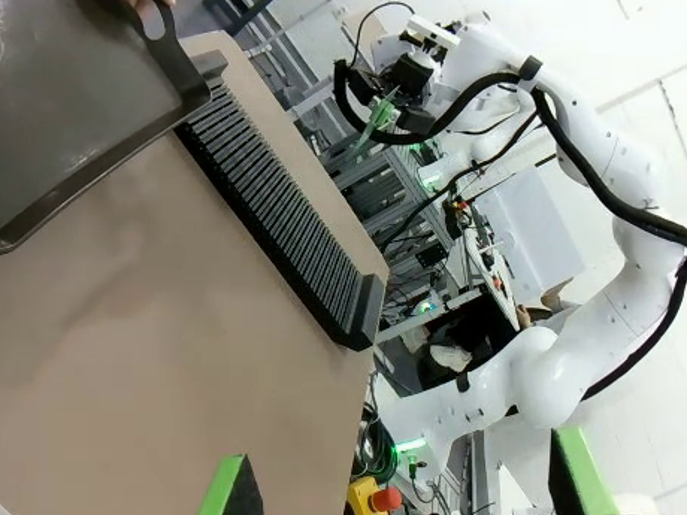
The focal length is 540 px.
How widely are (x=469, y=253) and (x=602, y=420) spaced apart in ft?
5.369

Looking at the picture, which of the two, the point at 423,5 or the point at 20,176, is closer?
the point at 20,176

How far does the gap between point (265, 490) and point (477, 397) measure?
0.567 meters

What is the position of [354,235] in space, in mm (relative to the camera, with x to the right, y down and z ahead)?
(21, -43, 1029)

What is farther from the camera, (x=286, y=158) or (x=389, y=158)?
(x=389, y=158)

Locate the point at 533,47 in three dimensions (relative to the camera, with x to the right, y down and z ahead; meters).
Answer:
(1.370, -1.551, 3.589)

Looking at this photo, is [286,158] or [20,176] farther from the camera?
[286,158]

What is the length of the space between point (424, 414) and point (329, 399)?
372mm

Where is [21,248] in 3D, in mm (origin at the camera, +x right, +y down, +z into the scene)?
(-264, -12, 391)

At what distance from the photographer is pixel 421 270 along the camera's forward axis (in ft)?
9.261

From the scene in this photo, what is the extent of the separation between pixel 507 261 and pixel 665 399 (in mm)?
1538

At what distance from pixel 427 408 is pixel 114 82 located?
2.604ft

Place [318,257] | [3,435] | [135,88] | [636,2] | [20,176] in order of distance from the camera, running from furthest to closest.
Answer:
[636,2] > [318,257] > [135,88] > [20,176] > [3,435]

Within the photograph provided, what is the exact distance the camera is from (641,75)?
138.59 inches

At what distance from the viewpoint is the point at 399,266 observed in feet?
9.215

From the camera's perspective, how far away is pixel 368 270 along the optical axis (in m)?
1.011

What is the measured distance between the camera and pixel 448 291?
2.889 m

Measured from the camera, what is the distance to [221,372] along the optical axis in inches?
21.40

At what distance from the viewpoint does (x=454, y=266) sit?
2.805 m

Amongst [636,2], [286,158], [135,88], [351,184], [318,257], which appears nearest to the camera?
[135,88]

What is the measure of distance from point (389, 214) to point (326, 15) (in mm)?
1776

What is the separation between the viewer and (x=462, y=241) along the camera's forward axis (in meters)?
2.633

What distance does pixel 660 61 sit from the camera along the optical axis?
342.5 cm
